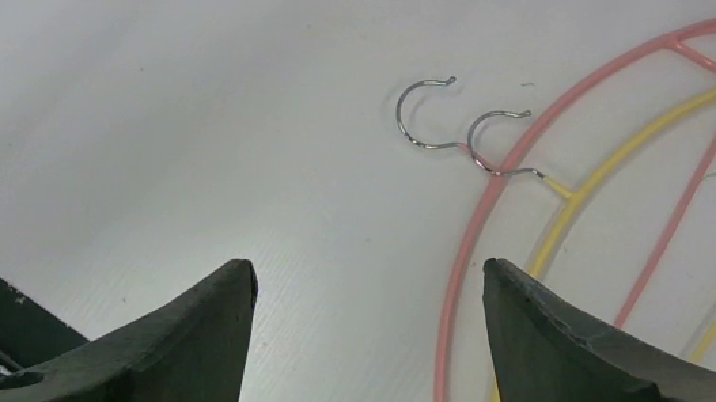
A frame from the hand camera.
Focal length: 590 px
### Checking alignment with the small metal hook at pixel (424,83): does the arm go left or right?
right

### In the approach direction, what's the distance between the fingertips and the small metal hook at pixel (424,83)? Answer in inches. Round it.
10 inches

